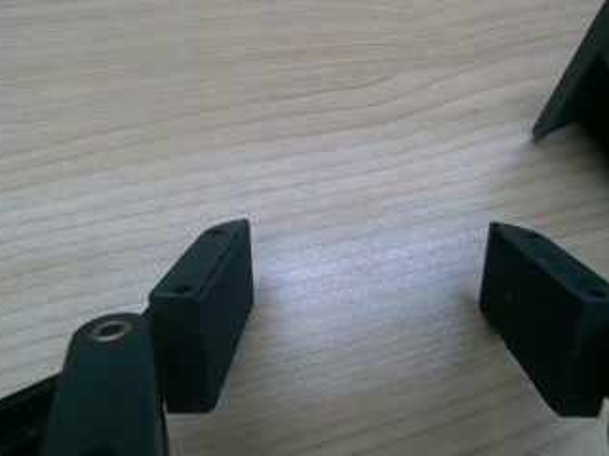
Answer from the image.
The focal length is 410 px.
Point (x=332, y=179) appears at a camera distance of 13 centimetres.
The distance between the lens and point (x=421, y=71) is 15 centimetres.
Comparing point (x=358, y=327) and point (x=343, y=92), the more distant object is point (x=343, y=92).
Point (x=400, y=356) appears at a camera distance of 10 centimetres.
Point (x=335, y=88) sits 15 centimetres from the camera.
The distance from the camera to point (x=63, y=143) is 14 centimetres.
